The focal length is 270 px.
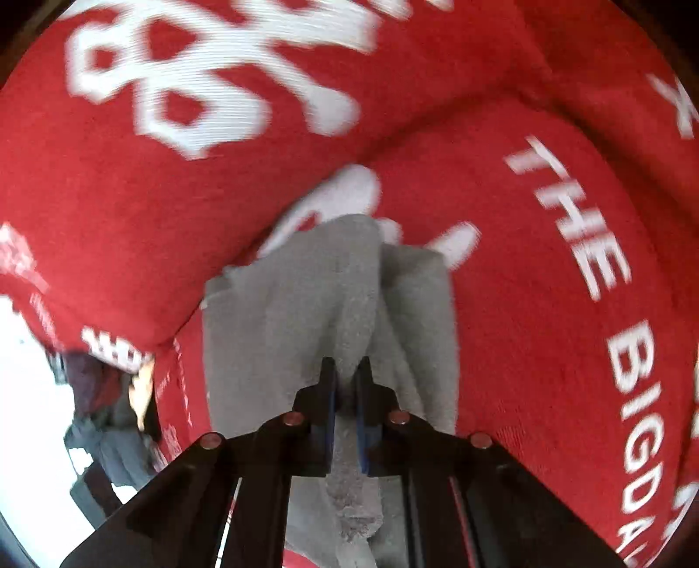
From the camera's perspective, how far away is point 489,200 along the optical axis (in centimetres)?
13.1

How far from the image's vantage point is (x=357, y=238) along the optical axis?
14.5cm

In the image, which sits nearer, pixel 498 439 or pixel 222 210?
pixel 498 439

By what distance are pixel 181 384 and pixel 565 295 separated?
63.1 cm

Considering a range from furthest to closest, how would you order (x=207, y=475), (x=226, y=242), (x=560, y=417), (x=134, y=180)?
(x=226, y=242) > (x=134, y=180) > (x=560, y=417) > (x=207, y=475)

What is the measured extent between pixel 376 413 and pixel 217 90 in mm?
158

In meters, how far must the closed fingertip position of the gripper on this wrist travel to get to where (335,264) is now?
0.060

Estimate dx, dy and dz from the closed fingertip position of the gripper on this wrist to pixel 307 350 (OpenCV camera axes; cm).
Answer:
(-2.2, -0.5, 2.7)

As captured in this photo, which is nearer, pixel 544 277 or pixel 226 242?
pixel 544 277

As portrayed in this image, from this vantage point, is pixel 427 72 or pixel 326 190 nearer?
pixel 427 72

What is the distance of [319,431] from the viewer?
78 mm

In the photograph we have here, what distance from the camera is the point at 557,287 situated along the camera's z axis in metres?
0.105

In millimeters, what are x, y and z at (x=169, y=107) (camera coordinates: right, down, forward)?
(-89, -98, 91)

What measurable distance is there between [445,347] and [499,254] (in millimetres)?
58

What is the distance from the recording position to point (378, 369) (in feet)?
0.414

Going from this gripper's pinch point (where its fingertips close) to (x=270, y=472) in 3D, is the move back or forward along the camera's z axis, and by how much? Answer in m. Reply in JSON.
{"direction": "back", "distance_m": 0.072}

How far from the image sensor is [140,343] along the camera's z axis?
480 millimetres

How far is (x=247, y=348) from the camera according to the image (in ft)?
0.699

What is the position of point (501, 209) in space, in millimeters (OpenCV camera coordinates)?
(89, -49, 127)

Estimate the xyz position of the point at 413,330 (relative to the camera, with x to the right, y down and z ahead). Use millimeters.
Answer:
(36, 17, 135)

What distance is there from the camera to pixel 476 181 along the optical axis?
13.6 centimetres

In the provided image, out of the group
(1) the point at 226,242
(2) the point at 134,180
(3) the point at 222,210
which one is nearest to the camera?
(2) the point at 134,180

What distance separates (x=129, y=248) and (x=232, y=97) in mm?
172

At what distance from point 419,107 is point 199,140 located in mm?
130

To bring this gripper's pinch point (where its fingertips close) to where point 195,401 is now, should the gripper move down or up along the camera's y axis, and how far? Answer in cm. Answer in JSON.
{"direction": "down", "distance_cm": 15.3}

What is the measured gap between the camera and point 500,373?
11.8cm

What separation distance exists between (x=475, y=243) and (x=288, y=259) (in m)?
0.122
